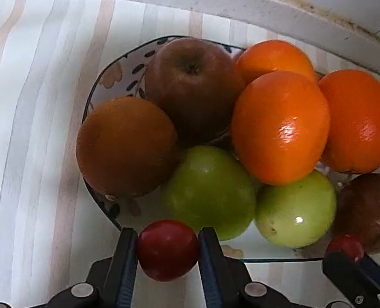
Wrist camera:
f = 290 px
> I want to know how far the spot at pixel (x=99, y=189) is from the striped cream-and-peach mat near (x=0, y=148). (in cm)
9.9 centimetres.
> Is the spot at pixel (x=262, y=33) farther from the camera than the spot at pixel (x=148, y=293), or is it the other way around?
The spot at pixel (x=262, y=33).
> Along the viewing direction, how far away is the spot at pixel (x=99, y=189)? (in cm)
14.2 centimetres.
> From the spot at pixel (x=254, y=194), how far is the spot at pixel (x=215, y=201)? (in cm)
3.0 centimetres.
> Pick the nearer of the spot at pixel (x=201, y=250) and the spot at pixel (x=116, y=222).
The spot at pixel (x=201, y=250).
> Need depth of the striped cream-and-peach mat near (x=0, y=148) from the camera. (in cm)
17.5 centimetres.
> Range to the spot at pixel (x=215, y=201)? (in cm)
14.9 centimetres.
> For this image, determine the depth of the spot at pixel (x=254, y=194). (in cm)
16.5 centimetres.
